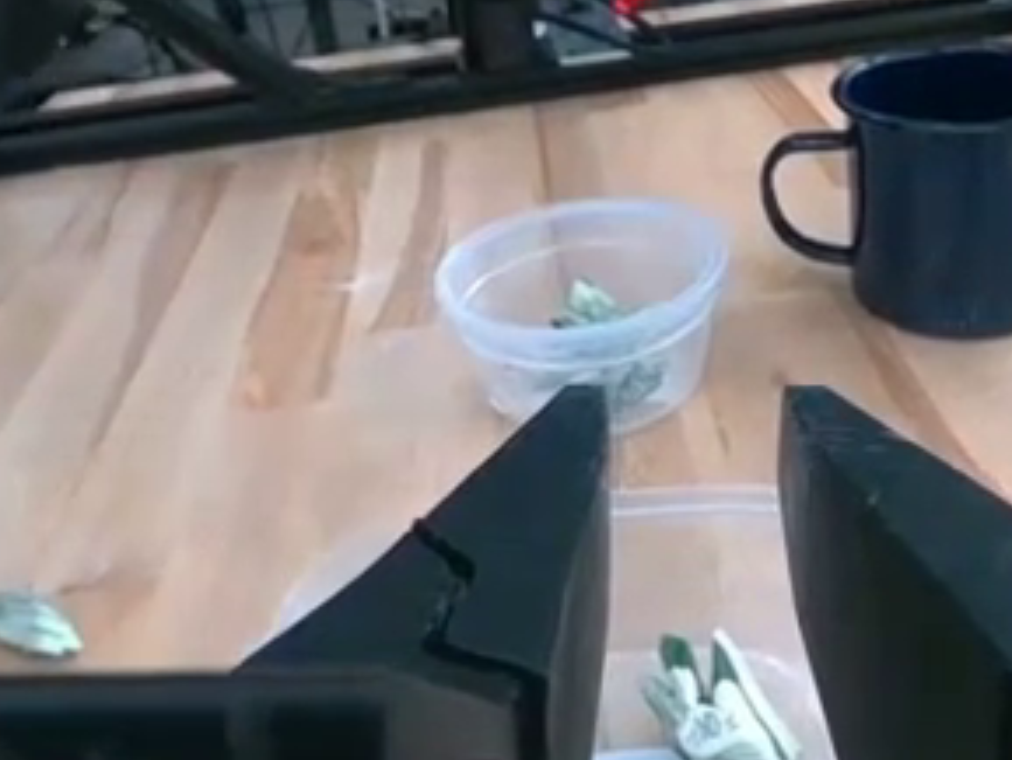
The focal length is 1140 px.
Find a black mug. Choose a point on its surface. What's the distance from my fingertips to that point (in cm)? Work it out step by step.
Where the fingertips would meet: pixel (722, 454), depth ~ 10.9 cm
Black mug: pixel (950, 183), depth ~ 40.8 cm
Ahead = object depth - fingertip depth = 40.8 - 10.9 = 29.9 cm
Right of the fingertips ~ 11.1 cm
Down from the fingertips ~ -4.6 cm
Distance = sqrt(ahead**2 + right**2 + down**2) = sqrt(29.9**2 + 11.1**2 + (-4.6)**2) = 32.2 cm
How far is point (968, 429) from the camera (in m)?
0.387
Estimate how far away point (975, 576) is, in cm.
6.9
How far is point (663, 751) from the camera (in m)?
0.281
